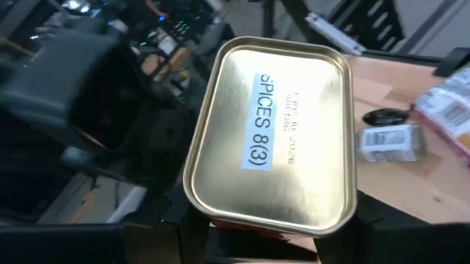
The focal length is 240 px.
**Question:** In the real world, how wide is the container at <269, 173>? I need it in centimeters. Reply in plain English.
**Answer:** To grasp the container at <269, 173>, the gripper must open about 5 centimeters.

